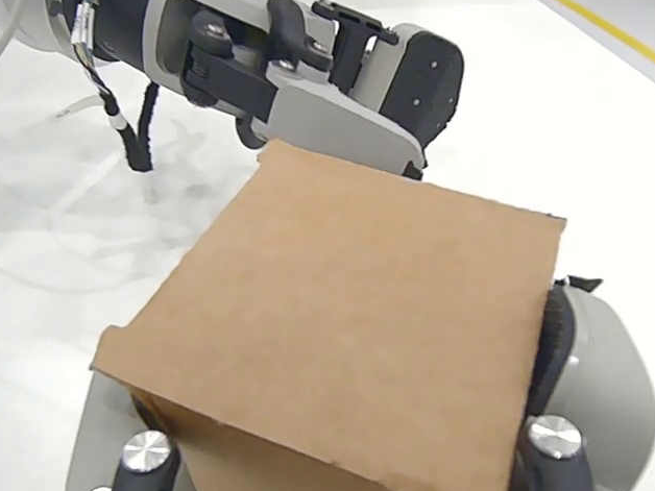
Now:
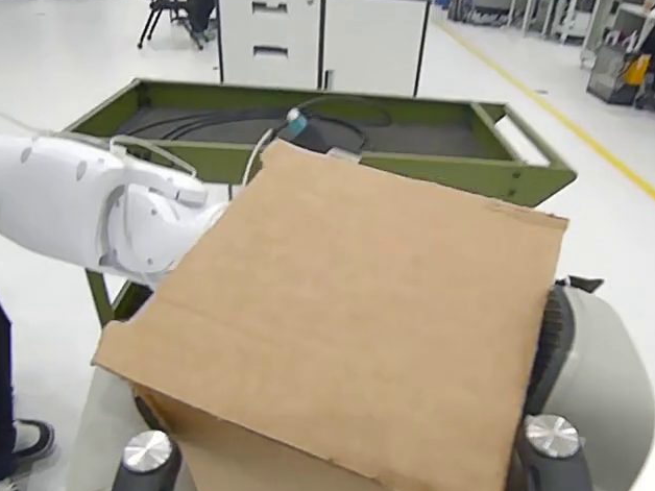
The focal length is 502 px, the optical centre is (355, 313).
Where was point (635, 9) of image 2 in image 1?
out of view
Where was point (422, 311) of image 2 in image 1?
moved
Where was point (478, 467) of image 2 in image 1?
moved
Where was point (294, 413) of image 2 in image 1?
moved
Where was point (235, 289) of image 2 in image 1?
moved
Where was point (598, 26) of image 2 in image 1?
out of view
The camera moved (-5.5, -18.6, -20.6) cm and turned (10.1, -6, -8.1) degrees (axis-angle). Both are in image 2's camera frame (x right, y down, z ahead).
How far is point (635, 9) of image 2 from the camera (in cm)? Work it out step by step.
Match in image 1: out of view, so can't triangulate
Depth ≈ 382.9 cm
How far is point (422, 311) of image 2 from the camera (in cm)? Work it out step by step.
Match in image 1: it moved, so can't triangulate
Depth ≈ 10.4 cm
